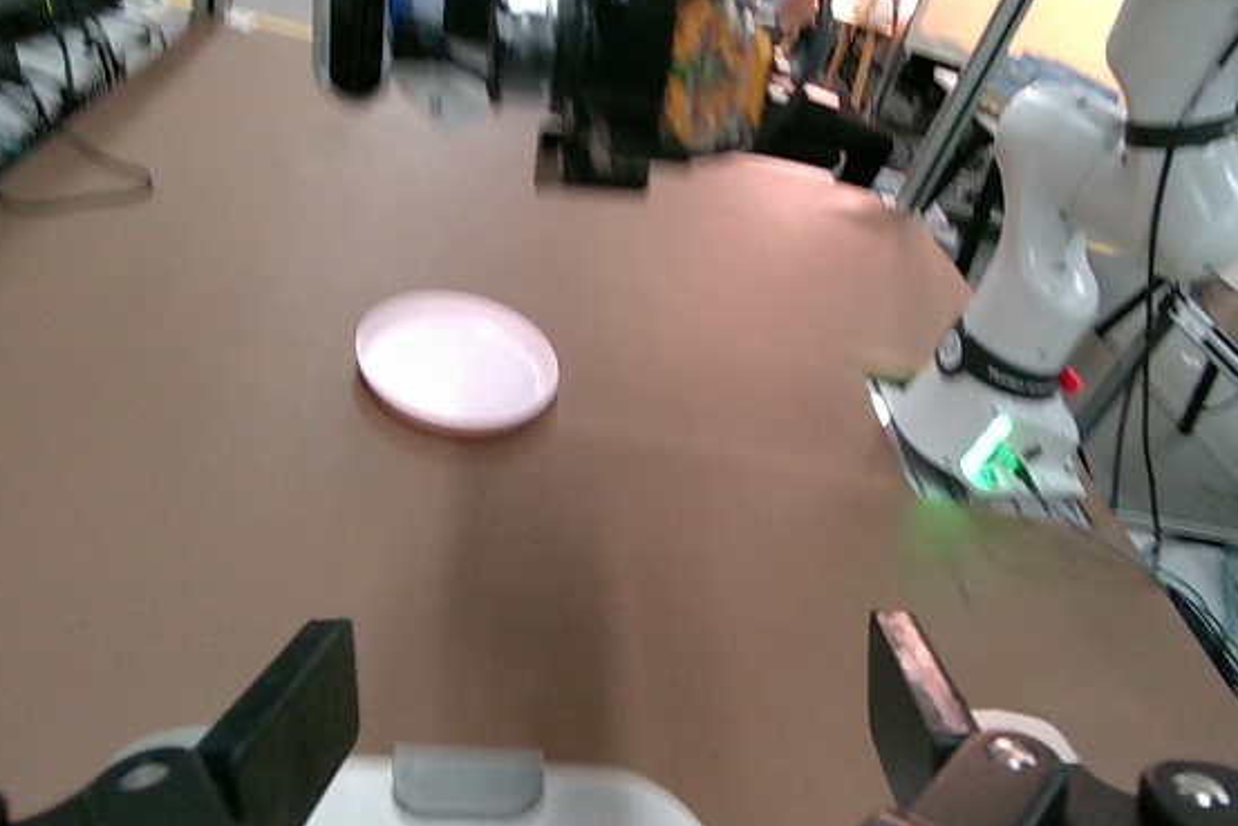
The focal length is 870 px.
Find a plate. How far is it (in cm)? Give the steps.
Position in the image: (457, 361)
Opposite edges: (359, 363), (556, 363)
Size in pixels = 556 − 359 = 197 px
Real size ≈ 18.6 cm
Depth = focal length × real size / size in pixels = 870 × 18.6 / 197 = 82.1 cm
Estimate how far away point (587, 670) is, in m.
0.616
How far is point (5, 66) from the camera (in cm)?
99.2
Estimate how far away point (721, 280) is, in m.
1.172
